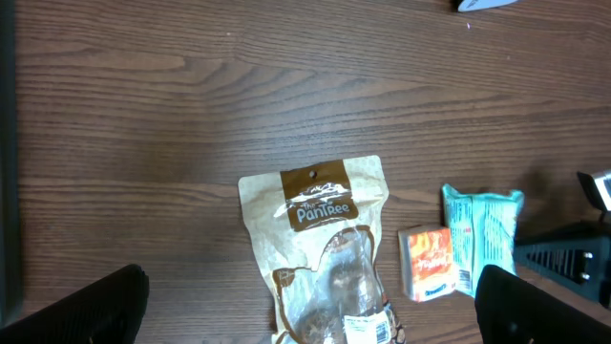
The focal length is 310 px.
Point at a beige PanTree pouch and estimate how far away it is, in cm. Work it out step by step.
Pixel: (310, 205)
Opposite edges: (258, 265), (376, 250)
Size in pixels = sqrt((376 - 258)^2 + (265 - 250)^2) = 119 px
Actual size: about 12.5 cm
Distance from the camera = focal length * actual size / size in pixels = 310 * 12.5 / 119 = 32.6 cm
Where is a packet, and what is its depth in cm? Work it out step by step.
Pixel: (430, 272)
Opposite edges: (424, 227), (432, 298)
Size in pixels = sqrt((432 - 424)^2 + (298 - 227)^2) = 71 px
Actual size: about 7.8 cm
Distance from the camera = focal length * actual size / size in pixels = 310 * 7.8 / 71 = 34.1 cm
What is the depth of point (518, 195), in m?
0.348
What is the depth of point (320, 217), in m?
0.305
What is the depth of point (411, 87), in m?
0.347
